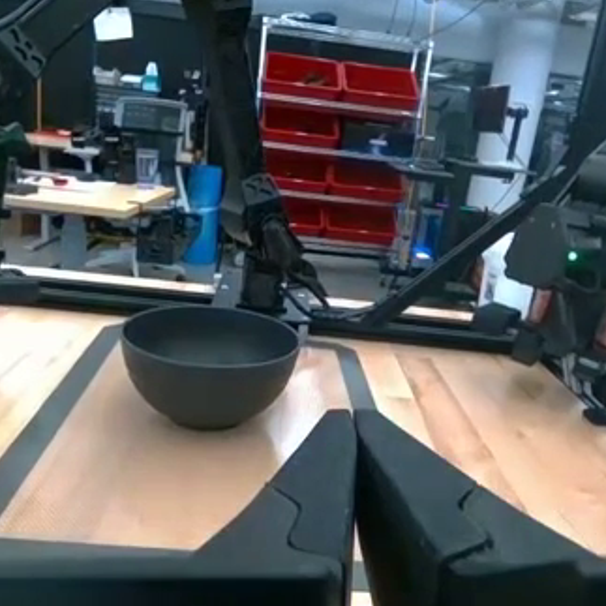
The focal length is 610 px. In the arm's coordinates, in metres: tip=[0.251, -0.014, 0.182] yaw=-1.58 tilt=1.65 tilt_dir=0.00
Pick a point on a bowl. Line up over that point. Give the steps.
Bowl: at (231, 383)
Going straight down, the gripper lands: below the picture
Gap right in the picture ≈ -0.049 m
Gap up in the picture ≈ 0.338 m
Picture right, in the arm's axes = (cos(yaw), sin(yaw)) = (cos(-1.58), sin(-1.58)) = (-0.009, -1.000)
Picture up, in the arm's axes = (-sin(yaw), cos(yaw)) = (1.000, -0.009)
Move = gap right × picture right + gap up × picture up = -0.049 × (-0.009, -1.000) + 0.338 × (1.000, -0.009) = (0.338, 0.046) m
Target = tip + move = (0.251, -0.014) + (0.338, 0.046) = (0.589, 0.032) m
Distance to move = √(0.338² + 0.046²) = 0.341 m
Lined up before the move (within 0.02 m)? 0.341 ≥ 0.02, so no
